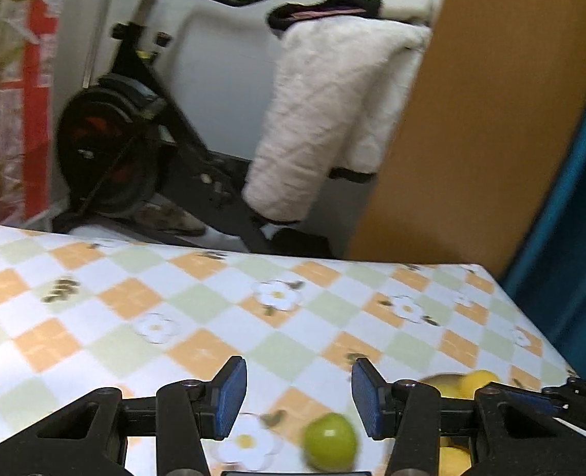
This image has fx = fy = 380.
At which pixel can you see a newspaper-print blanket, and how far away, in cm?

Newspaper-print blanket not visible

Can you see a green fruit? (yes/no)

Yes

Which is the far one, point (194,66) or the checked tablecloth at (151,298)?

point (194,66)

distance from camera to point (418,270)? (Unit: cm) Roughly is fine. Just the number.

60

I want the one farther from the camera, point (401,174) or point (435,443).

point (401,174)

